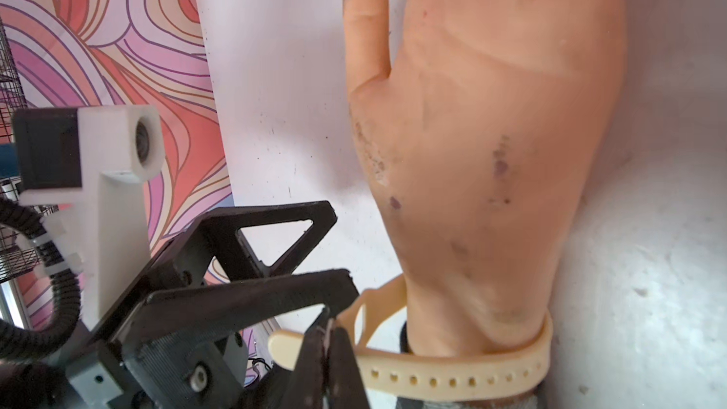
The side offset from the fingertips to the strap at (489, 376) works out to 4.5 cm to the right.
